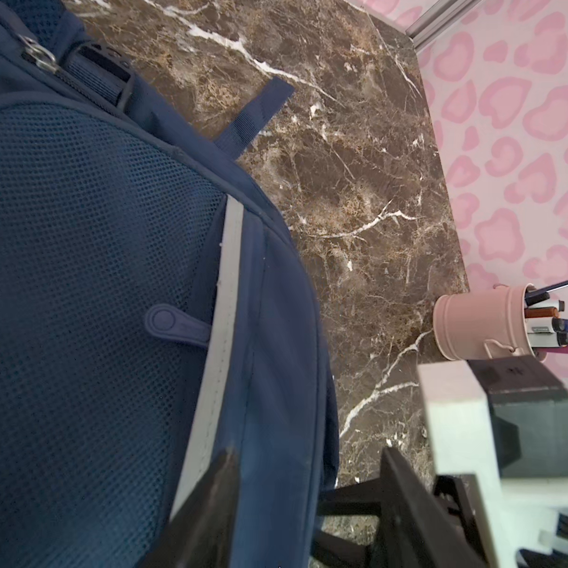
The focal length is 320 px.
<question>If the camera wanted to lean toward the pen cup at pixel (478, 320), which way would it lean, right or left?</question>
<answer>right</answer>
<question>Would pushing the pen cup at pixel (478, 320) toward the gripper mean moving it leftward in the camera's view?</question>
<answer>yes</answer>
